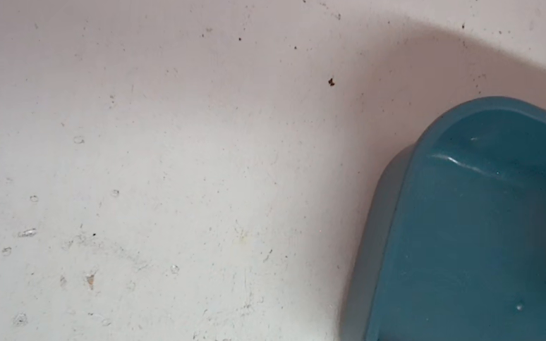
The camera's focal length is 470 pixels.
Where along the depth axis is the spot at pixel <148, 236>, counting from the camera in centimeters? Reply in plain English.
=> Maybe 24.0 cm.
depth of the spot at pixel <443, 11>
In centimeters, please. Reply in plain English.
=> Depth: 28.1 cm.
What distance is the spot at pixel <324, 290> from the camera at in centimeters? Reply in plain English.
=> It's about 25.3 cm away.
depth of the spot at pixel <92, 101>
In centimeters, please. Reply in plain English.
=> It's about 24.1 cm away.
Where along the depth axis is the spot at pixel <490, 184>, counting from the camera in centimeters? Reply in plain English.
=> The spot at pixel <490, 184> sits about 27.4 cm away.
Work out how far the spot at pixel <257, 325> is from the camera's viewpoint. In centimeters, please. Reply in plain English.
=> Close to 24.5 cm.
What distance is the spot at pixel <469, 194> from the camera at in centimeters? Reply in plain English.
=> Maybe 27.1 cm.
